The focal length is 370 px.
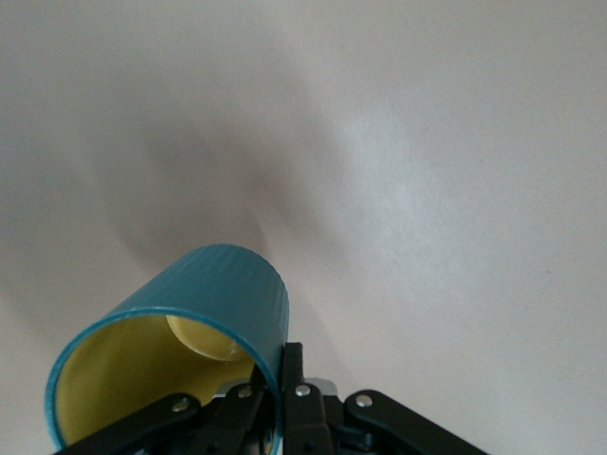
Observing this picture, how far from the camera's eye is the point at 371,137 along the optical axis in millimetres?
242

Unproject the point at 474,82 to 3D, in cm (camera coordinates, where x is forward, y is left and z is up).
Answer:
(23.2, -10.8, 9.3)

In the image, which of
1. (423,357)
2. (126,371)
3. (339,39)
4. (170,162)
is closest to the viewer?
(126,371)

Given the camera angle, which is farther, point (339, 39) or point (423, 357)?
point (423, 357)

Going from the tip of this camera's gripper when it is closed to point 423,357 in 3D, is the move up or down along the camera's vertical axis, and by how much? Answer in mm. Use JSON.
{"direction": "down", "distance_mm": 36}

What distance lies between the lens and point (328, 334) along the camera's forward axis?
0.272m

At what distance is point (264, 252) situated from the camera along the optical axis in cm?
26.1

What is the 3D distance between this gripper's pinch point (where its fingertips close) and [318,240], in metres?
0.109

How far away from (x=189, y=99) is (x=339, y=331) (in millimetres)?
193

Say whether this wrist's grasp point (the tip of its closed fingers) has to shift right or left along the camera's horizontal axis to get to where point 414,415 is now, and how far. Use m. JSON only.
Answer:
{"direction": "right", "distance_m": 0.042}

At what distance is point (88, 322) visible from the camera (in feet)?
0.913

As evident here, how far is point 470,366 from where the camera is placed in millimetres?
272

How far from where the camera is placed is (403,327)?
268 mm

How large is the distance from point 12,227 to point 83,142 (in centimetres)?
8.6

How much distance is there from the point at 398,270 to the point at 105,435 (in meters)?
0.203

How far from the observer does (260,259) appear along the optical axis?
0.603 feet

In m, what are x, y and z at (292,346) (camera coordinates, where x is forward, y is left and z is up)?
(0.154, 0.006, -0.049)

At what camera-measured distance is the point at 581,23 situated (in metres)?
0.223

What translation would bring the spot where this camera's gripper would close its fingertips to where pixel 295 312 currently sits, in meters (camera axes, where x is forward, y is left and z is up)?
(0.105, -0.003, -0.001)

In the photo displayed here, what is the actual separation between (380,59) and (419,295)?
16.2 cm

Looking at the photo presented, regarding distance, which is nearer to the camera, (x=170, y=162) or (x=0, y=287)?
(x=170, y=162)

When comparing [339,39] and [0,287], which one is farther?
[0,287]

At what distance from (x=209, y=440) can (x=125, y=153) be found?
21.7 cm

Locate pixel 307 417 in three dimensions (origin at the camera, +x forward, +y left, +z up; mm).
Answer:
(100, -1, -52)

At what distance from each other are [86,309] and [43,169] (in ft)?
0.351

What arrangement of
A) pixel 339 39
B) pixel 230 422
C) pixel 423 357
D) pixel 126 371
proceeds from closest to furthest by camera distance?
pixel 230 422
pixel 126 371
pixel 339 39
pixel 423 357

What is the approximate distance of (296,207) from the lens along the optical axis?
9.98 inches
